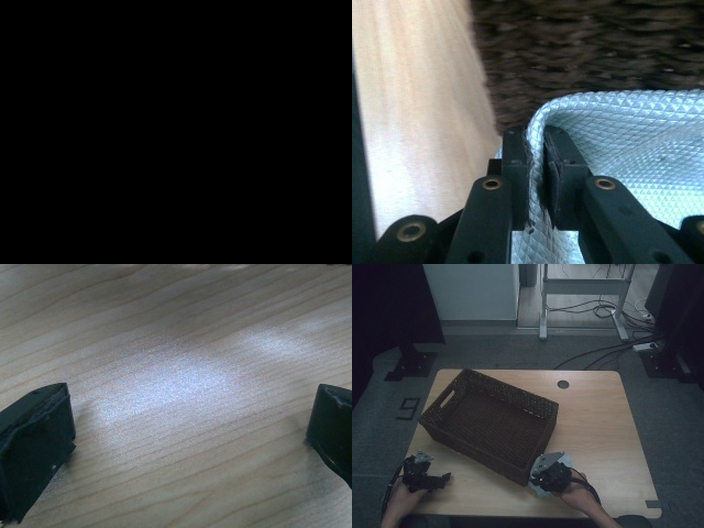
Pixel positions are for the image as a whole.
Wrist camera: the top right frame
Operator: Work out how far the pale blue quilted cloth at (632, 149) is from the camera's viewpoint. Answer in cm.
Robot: 10.4 centimeters.
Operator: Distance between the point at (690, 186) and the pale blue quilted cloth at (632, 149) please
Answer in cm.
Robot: 3.6 centimeters.
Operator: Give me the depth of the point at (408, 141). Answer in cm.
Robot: 14.8 centimeters.
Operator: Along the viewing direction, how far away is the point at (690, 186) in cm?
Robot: 11.4 centimeters.
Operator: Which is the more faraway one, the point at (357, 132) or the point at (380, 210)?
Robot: The point at (357, 132).
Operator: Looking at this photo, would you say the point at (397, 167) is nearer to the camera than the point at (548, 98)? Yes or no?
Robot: No.
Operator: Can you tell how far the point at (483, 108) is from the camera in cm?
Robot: 15.7 centimeters.
